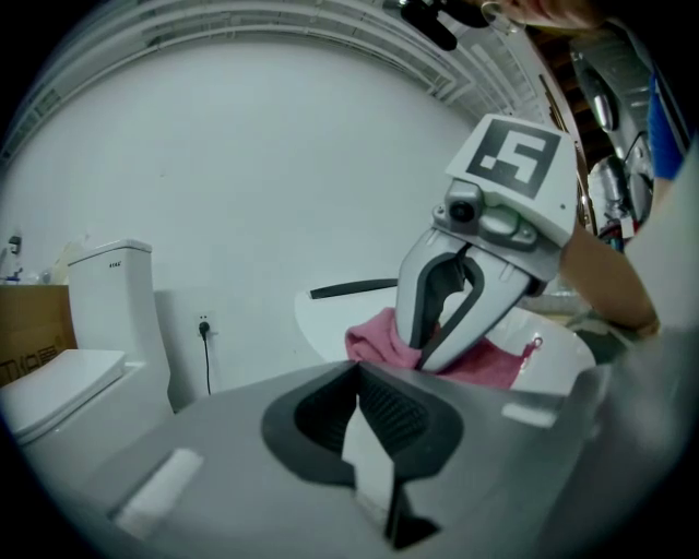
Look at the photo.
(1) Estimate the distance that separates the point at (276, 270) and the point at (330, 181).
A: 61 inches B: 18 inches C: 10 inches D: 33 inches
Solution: B
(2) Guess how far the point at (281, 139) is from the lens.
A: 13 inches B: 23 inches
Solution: B
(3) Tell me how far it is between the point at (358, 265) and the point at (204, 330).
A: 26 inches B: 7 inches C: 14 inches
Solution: A
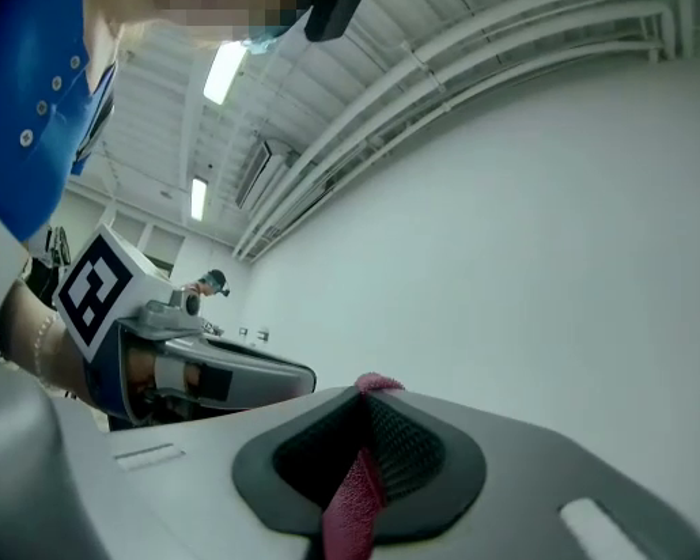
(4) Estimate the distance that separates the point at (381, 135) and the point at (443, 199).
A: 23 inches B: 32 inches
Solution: B
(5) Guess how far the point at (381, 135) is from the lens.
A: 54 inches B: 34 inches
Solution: A
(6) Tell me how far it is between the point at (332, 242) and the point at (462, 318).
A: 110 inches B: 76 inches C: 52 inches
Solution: C
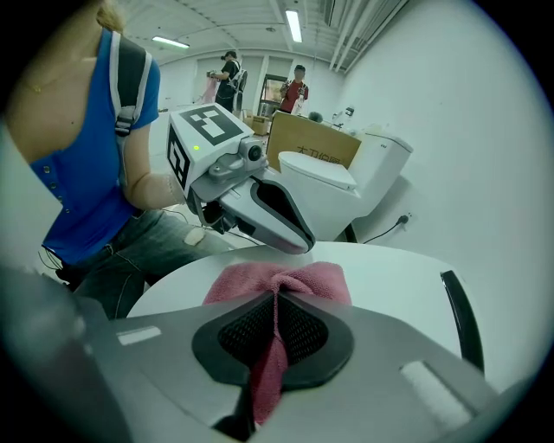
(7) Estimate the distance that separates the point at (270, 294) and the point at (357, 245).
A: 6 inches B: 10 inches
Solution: A
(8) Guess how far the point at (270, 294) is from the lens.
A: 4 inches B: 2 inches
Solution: A
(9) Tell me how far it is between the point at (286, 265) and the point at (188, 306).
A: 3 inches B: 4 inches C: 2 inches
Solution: B
